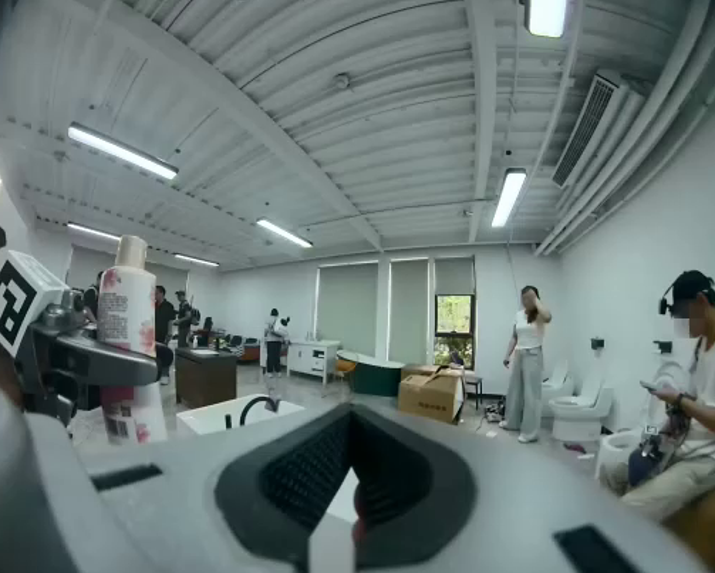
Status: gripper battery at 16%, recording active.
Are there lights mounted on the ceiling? Yes, several are.
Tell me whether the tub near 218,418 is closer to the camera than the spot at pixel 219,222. yes
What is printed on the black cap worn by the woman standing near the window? She isn't wearing a cap; the seated person on the right is.
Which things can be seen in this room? Bottle, gripper, cardboard box, toilets, people, desk, white cabinet, window, ceiling lights, air conditioner
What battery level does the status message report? The gripper battery is at 16%.
